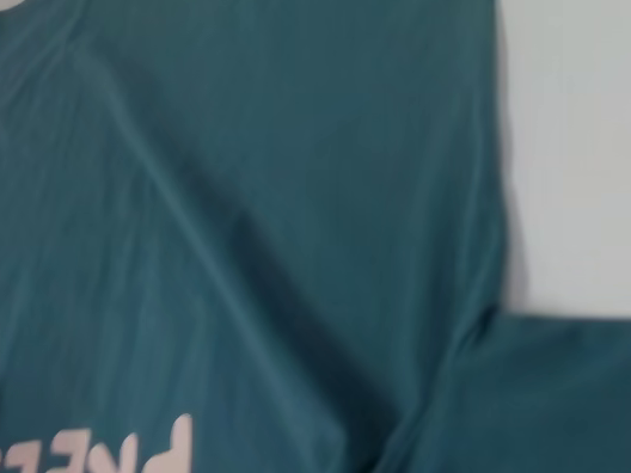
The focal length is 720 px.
Relative to the camera, pixel <544, 321> sits at a depth of 25.9 cm.
Relative to the camera, pixel <6, 440> sits at a depth of 42.2 cm.
The distance from the camera to pixel <48, 13> is 65.9 cm.
Depth-wise, of pixel <154, 306> and pixel <403, 307>, the nearer is pixel <403, 307>.
Judging by eye, pixel <628, 241> is 25.5 cm from the camera.
The camera is separated from pixel <553, 164> by 28.5 cm.
